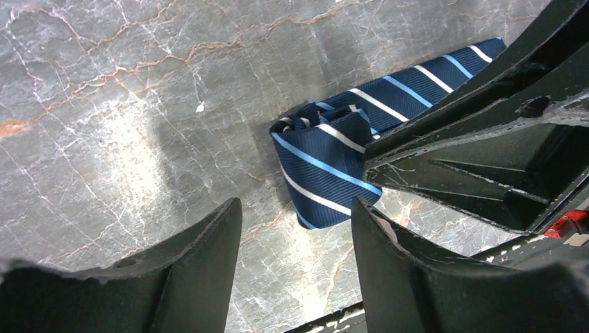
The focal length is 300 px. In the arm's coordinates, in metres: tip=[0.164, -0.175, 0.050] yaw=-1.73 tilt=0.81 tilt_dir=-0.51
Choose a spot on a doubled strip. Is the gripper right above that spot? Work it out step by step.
Doubled strip: pixel (289, 147)
Spot straight below the gripper: (273, 188)
Offset right in the image ≈ 0.000 m
Offset up in the image ≈ 0.028 m
Image right, in the arm's axes = (cos(yaw), sin(yaw)) = (cos(-1.73), sin(-1.73)) = (-0.159, -0.987)
Image up, in the arm's axes = (-sin(yaw), cos(yaw)) = (0.987, -0.159)
Move = offset right * image right + offset up * image up = 0.000 * (-0.159, -0.987) + 0.028 * (0.987, -0.159) = (0.028, -0.004) m
Goal = tip + move = (0.164, -0.175) + (0.028, -0.004) = (0.192, -0.179) m
Distance to move = sqrt(0.028^2 + (-0.004)^2) = 0.028 m
Lined up (within 0.02 m)? 0.028 >= 0.02, so no
